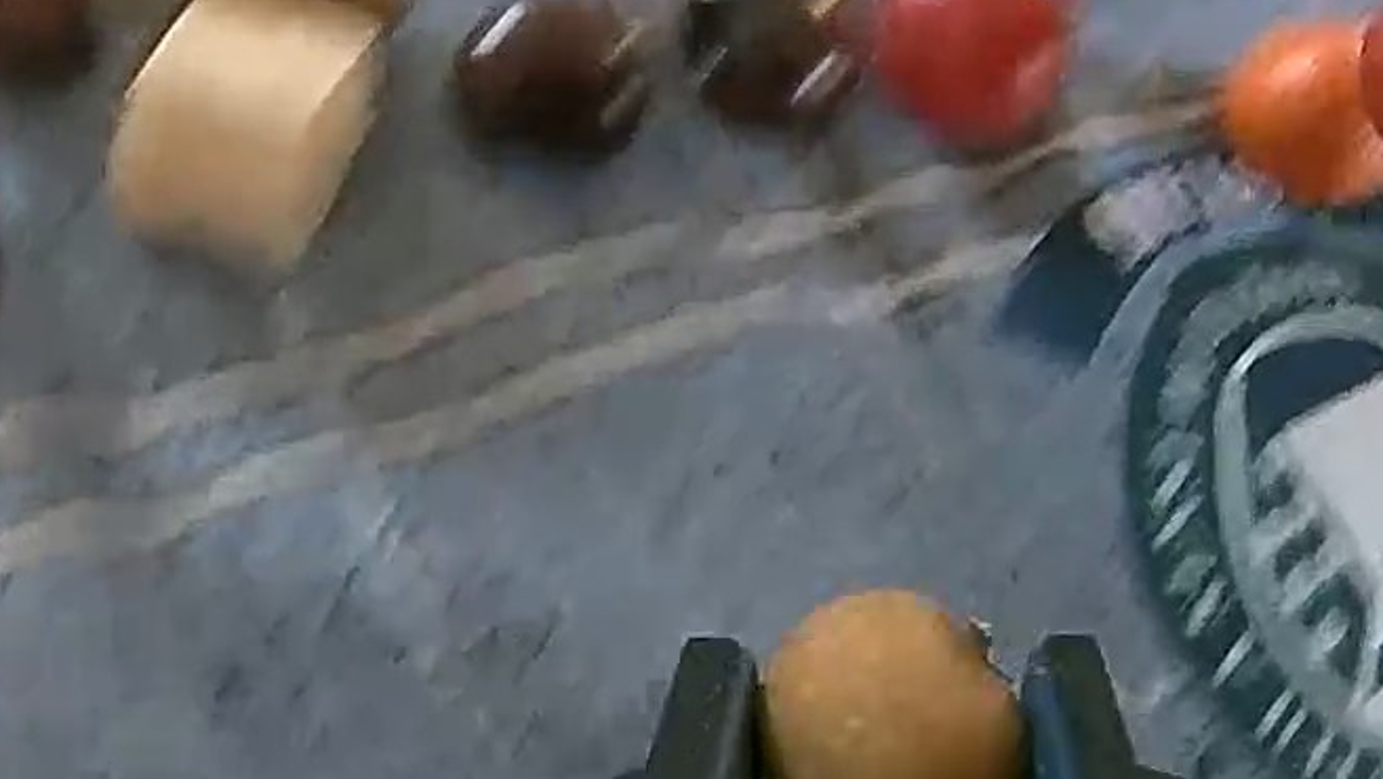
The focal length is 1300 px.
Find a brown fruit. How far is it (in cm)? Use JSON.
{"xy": [7, 3], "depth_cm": 15.0}
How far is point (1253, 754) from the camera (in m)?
0.18
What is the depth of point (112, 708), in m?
0.13
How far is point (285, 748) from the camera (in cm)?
13.8
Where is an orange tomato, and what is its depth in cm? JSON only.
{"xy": [1293, 116], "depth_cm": 21.3}
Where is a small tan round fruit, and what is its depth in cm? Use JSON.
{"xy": [885, 706], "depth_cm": 11.1}
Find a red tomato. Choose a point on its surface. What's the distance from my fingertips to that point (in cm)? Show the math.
Where the fingertips would meet: at (883, 681), depth: about 13.1 cm
Red tomato: at (977, 22), depth: about 19.3 cm
Ahead = object depth - fingertip depth = 19.3 - 13.1 = 6.2 cm
Right of the fingertips: about 1.4 cm
Down from the fingertips: about -8.4 cm
Distance = sqrt(ahead^2 + right^2 + down^2) = sqrt(6.2^2 + 1.4^2 + (-8.4)^2) = 10.5 cm
